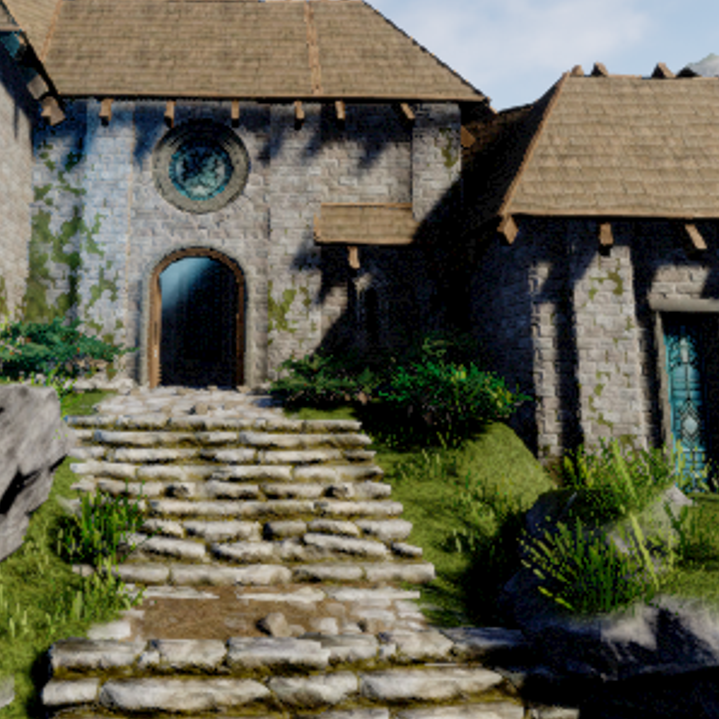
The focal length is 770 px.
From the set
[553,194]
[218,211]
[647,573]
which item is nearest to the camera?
[647,573]

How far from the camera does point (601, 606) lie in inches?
321

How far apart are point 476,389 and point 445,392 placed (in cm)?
54

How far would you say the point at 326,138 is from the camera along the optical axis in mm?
15815

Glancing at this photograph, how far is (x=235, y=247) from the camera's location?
1533 centimetres

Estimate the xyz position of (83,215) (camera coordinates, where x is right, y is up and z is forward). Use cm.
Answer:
(-560, 290, 1470)

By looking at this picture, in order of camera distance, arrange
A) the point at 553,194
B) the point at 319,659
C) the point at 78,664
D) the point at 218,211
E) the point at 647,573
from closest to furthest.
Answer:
1. the point at 78,664
2. the point at 319,659
3. the point at 647,573
4. the point at 553,194
5. the point at 218,211

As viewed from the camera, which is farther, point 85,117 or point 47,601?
point 85,117

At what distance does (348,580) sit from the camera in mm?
9750

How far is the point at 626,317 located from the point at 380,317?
14.7 ft

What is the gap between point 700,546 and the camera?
8.67 m

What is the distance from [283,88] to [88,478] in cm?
905

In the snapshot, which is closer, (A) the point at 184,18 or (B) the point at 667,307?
(B) the point at 667,307

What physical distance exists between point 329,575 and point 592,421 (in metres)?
5.51

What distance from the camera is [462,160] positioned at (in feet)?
56.0

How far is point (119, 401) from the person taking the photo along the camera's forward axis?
12.8 m

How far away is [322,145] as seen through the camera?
15789 millimetres

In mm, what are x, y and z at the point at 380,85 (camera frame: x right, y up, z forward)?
(402, 5718, 15715)

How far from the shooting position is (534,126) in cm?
1488

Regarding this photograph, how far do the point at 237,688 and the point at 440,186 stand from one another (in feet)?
36.6

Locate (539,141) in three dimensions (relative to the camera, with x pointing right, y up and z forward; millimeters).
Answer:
(3057, 3901, 13933)

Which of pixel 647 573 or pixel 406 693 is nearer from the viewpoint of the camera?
pixel 406 693

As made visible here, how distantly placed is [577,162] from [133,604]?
10020mm
